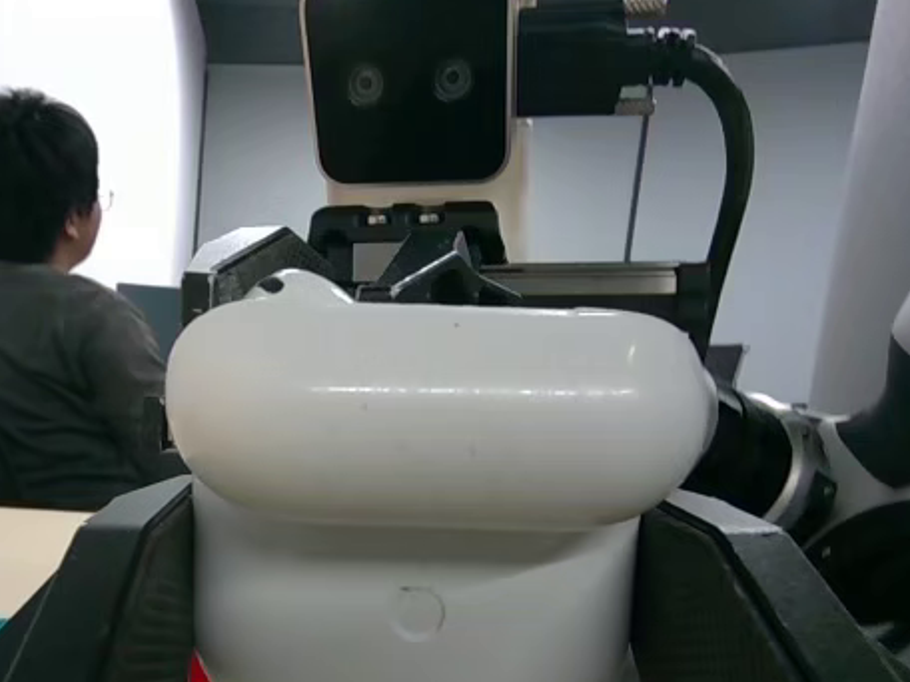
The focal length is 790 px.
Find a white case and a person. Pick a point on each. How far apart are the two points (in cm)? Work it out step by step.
White case: pixel (432, 551), depth ~ 8.5 cm
Person: pixel (34, 332), depth ~ 95.0 cm
Gap across the image ~ 42.2 cm
Depth gap = 95.0 - 8.5 = 86.5 cm
Distance = sqrt(gap across the image**2 + depth gap**2) = sqrt(42.2**2 + 86.5**2) = 96.2 cm
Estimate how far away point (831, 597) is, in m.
0.068
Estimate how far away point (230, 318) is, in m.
0.080
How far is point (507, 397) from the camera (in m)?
0.074
